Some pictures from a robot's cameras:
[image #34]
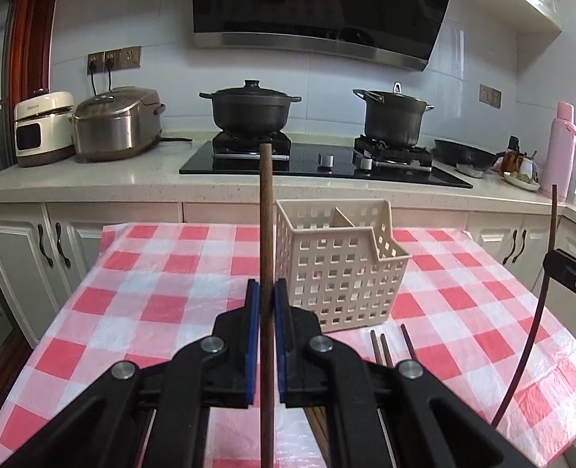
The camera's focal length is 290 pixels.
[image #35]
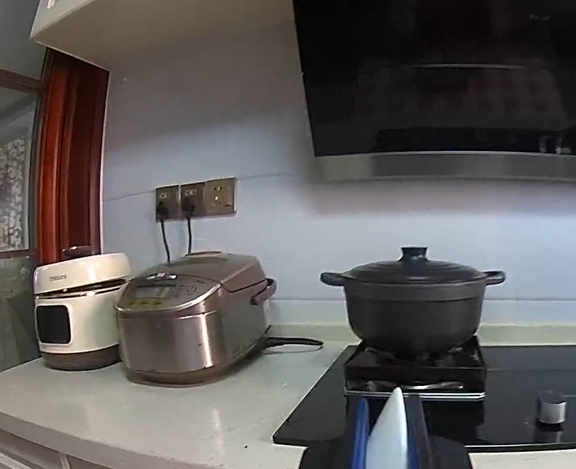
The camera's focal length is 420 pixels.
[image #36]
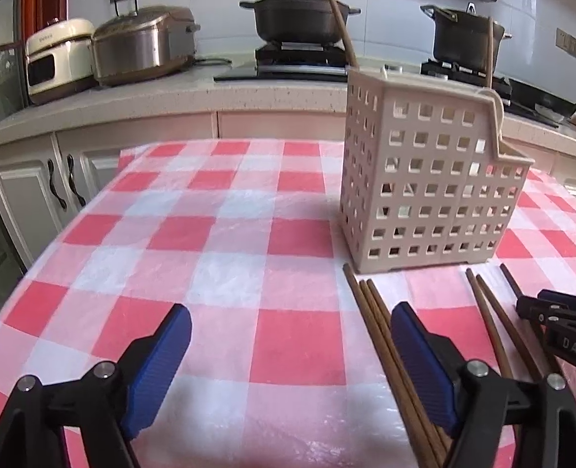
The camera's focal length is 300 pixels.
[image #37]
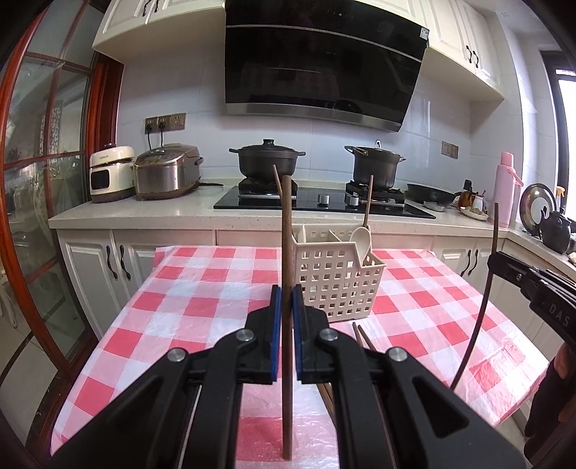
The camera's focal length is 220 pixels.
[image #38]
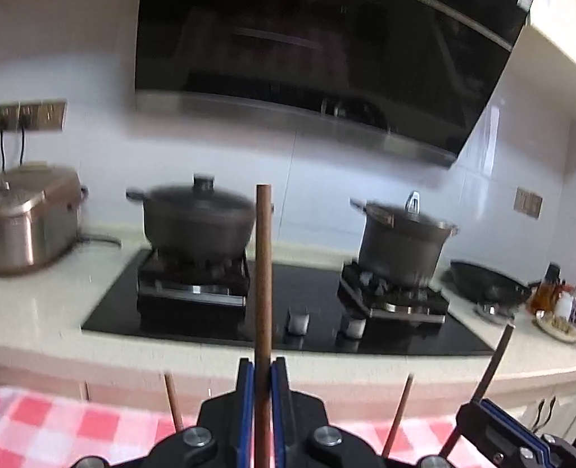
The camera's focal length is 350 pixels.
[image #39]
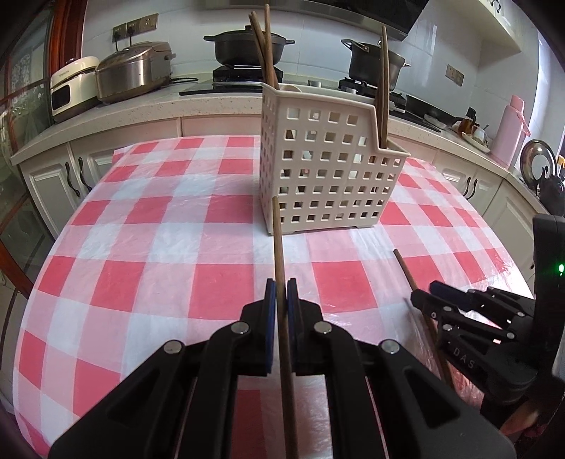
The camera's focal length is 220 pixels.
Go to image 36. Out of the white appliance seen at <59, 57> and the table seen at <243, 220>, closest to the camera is the table.
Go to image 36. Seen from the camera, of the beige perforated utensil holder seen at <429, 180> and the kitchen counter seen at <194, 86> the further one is the kitchen counter.
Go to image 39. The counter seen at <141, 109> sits 35.6 centimetres from the camera.
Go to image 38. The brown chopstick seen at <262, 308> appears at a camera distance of 12.1 centimetres.
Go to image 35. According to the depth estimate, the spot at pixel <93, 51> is 109.9 centimetres from the camera.
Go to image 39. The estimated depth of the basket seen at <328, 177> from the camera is 19.5 centimetres.
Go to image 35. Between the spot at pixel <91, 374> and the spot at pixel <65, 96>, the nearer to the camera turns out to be the spot at pixel <91, 374>.
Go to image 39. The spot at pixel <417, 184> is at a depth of 39.3 centimetres.
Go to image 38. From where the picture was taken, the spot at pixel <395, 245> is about 71.3 centimetres away.
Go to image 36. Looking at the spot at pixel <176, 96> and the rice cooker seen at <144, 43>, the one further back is the rice cooker seen at <144, 43>.
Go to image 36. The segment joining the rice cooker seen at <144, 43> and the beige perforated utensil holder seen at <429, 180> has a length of 71.9 centimetres.
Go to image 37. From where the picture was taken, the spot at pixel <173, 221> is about 56.7 centimetres away.
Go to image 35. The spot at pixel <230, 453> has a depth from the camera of 45.3 centimetres.
